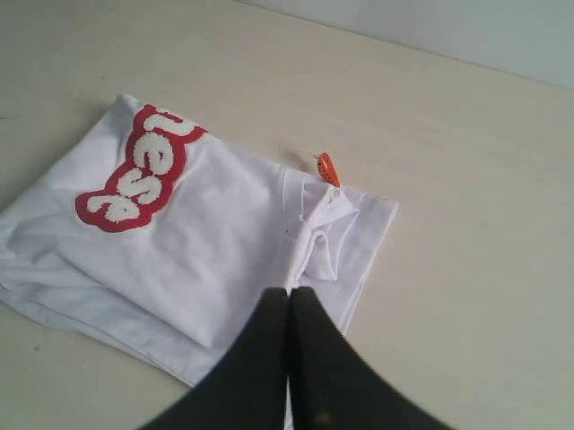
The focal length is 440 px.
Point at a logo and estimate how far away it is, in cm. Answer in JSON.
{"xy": [138, 188], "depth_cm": 42.0}
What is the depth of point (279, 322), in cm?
9.5
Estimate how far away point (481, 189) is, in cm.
43.3
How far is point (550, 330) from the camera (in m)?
0.348
